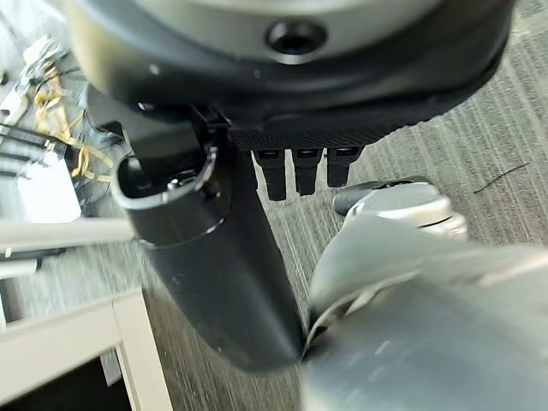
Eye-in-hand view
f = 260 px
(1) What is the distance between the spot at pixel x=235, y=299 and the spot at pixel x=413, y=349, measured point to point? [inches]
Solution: About 3.5 inches apart.
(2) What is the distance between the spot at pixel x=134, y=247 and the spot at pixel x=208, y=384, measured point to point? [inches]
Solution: About 17.4 inches apart.
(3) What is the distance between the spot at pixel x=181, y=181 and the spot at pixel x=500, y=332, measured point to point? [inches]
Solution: About 5.8 inches apart.
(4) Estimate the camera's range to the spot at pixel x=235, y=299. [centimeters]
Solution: I'd say 7.9 centimeters.
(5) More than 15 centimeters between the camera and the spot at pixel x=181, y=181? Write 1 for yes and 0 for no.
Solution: 0
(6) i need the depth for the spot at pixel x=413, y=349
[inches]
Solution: The camera is 4.5 inches from the spot at pixel x=413, y=349.
